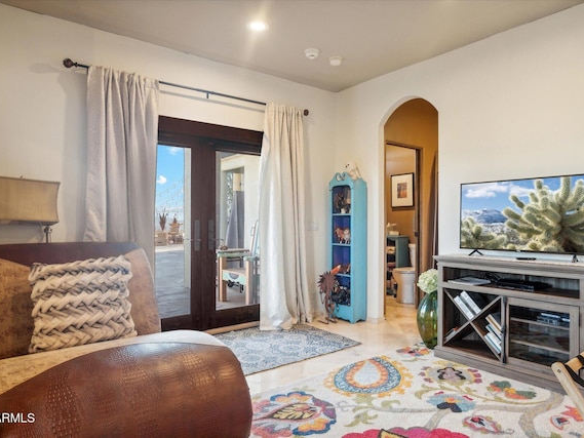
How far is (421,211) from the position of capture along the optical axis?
525 centimetres

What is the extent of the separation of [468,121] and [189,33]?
97.9 inches

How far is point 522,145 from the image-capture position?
10.3ft

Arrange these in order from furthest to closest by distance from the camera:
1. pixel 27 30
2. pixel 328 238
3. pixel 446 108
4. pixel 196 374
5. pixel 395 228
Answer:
pixel 395 228
pixel 328 238
pixel 446 108
pixel 27 30
pixel 196 374

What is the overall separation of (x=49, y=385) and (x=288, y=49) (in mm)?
3085

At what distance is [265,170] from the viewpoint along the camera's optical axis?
412 cm

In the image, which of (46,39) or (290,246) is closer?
(46,39)

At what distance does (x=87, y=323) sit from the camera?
198 cm

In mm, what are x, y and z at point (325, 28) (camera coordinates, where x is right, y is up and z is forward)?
(265, 1496, 3131)

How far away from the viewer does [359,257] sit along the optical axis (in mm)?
4298

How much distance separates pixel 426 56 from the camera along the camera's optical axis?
375 centimetres

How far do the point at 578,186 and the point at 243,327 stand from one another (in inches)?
120

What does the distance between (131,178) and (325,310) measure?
8.20ft

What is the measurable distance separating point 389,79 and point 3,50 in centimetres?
335

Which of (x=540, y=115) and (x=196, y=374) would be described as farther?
(x=540, y=115)

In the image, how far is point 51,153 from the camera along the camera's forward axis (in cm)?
293

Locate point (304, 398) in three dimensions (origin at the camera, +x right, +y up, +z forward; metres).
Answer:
(0.07, -1.10, 2.44)

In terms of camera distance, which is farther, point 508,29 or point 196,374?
point 508,29

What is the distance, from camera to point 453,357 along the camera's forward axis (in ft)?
10.0

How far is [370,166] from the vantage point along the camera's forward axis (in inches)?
172

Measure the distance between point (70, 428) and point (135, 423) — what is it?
0.21m

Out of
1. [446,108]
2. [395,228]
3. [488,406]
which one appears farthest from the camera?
[395,228]

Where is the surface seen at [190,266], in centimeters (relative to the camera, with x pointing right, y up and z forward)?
(-96, -45, 377)
